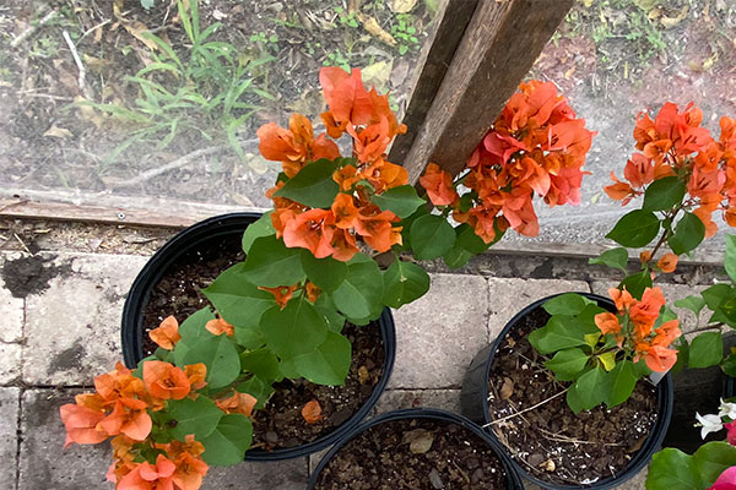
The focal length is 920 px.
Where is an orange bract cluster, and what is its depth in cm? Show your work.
Position in the image: (348, 178)
Opposite edges: (334, 256), (346, 72)
Size in pixels = sqrt((346 - 334)^2 + (256 - 72)^2) = 184 px
True size ≈ 13.6 cm
Depth = focal length * true size / size in pixels = 920 * 13.6 / 184 = 68.0 cm
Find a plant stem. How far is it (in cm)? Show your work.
Position in the image: (525, 409)
Opposite edges: (483, 428), (568, 388)
Size in pixels = sqrt((568 - 483)^2 + (428 - 388)^2) = 94 px
True size ≈ 10.7 cm
Depth = focal length * true size / size in pixels = 920 * 10.7 / 94 = 104.7 cm
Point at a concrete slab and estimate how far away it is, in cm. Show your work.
Position in the image: (77, 320)
Opposite edges: (43, 384), (112, 255)
Size in pixels = sqrt((112 - 43)^2 + (384 - 255)^2) = 146 px
True size ≈ 17.2 cm
Depth = focal length * true size / size in pixels = 920 * 17.2 / 146 = 108.4 cm
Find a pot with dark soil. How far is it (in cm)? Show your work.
Position in the image: (290, 397)
Opposite edges: (150, 260), (361, 419)
Size in pixels = sqrt((361 - 150)^2 + (419 - 260)^2) = 264 px
True size ≈ 29.0 cm
Depth = focal length * true size / size in pixels = 920 * 29.0 / 264 = 101.1 cm
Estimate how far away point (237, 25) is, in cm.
107.6
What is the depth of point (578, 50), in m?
1.157
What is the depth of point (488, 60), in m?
0.693
